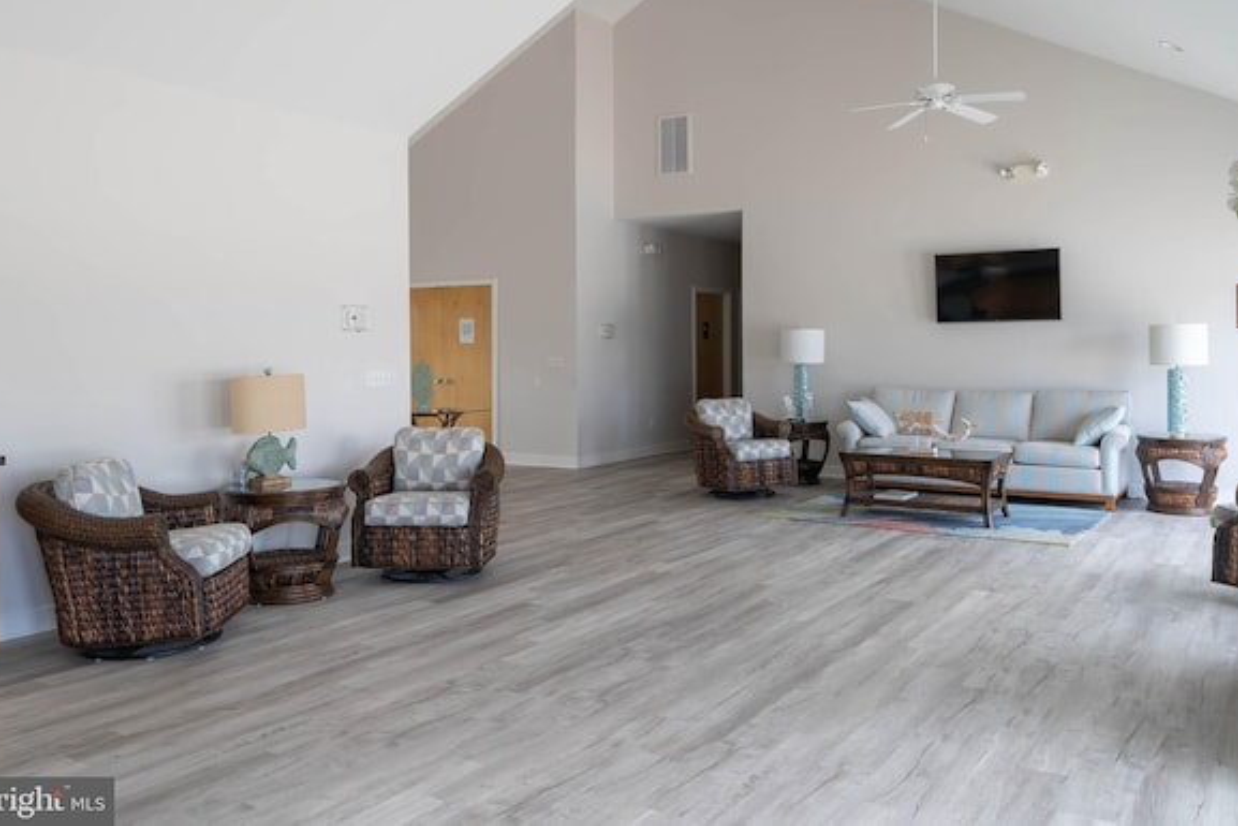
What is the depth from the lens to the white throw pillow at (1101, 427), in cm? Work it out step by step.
Edges: (1075, 445), (1121, 406)
Physical size across the line of sight ≈ 46.9 cm
Size in pixels = √((1121 - 1075)² + (445 - 406)²) = 60 px
Focal length ≈ 990 px
Distance = focal length × physical size / size in pixels = 990 × 46.9 / 60 = 773.9 cm
